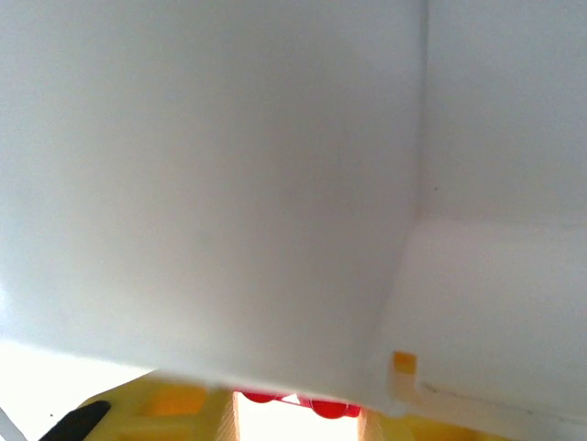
Query: Give me the depth of the white bin at (230,184).
Result: About 11.3 cm.
Query: camera to pixel (558,186) longer than camera to pixel (98,171)? Yes or no?
Result: No.
Query: Give me the range from the camera to pixel (113,129).
Result: About 11.5 cm.
Query: What's the 3D distance pixel (267,282) to the white bin at (230,184)?
Result: About 3.4 cm.
Query: What's the distance from my viewpoint to pixel (412,247)?
Result: About 10.5 cm.
Query: Estimate how far pixel (412,247) lies from pixel (113,129) in the physical scene.
Result: About 10.0 cm.
Query: Which of these is closer to the viewer: pixel (563,52) or pixel (267,282)?
Result: Pixel (563,52).
